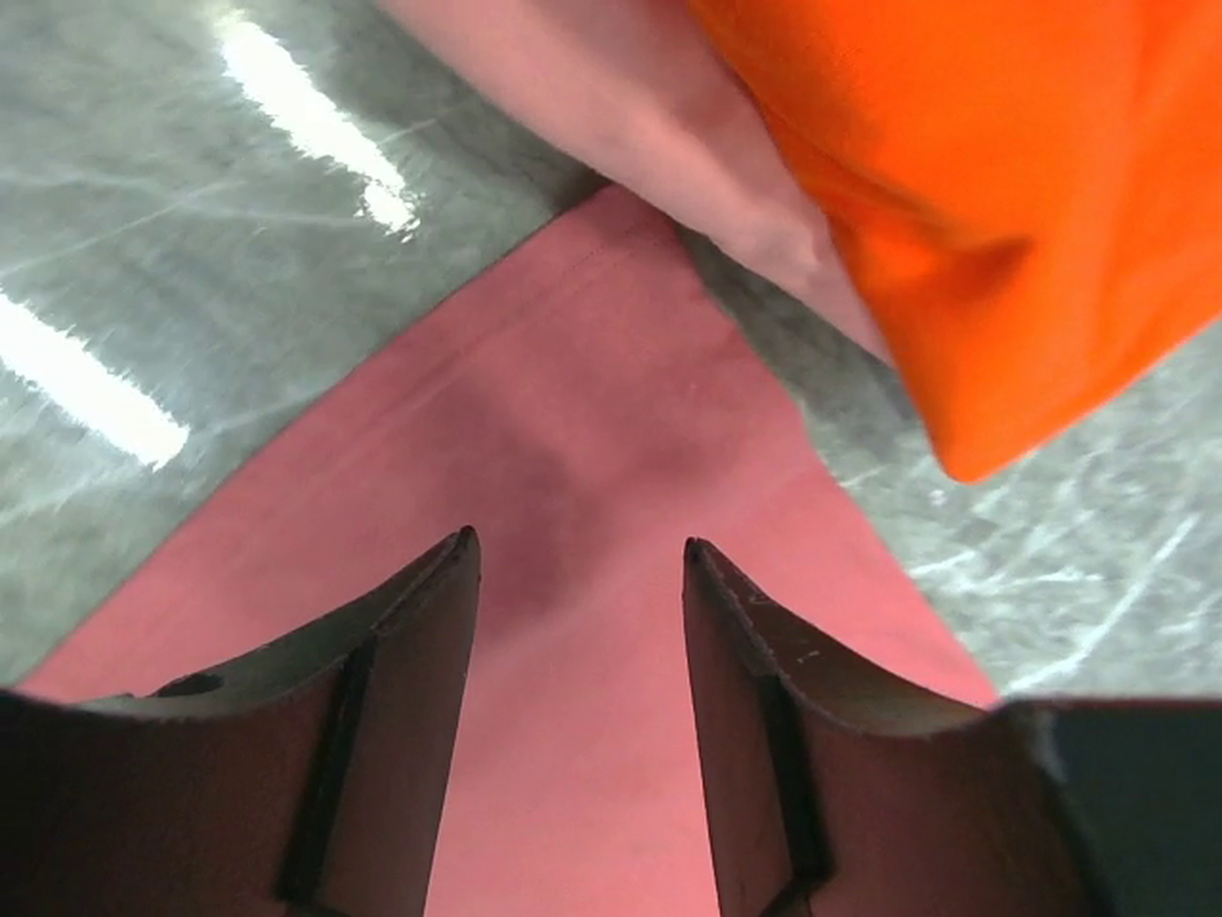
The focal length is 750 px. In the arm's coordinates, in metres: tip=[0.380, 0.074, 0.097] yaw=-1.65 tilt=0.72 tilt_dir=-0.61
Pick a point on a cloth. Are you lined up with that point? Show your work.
Cloth: pixel (579, 409)
Going straight down, the gripper lands at: (481, 454)
Error right in the picture ≈ 0.030 m
Error up in the picture ≈ 0.011 m
Picture right, in the arm's axes = (cos(yaw), sin(yaw)) = (cos(-1.65), sin(-1.65)) = (-0.079, -0.997)
Picture up, in the arm's axes = (-sin(yaw), cos(yaw)) = (0.997, -0.079)
Move = error right × picture right + error up × picture up = 0.030 × (-0.079, -0.997) + 0.011 × (0.997, -0.079) = (0.009, -0.031) m
Goal = tip + move = (0.380, 0.074) + (0.009, -0.031) = (0.389, 0.043) m
Distance to move = √(0.009² + (-0.031)²) = 0.032 m
Lined up (within 0.02 m)? 0.032 ≥ 0.02, so no
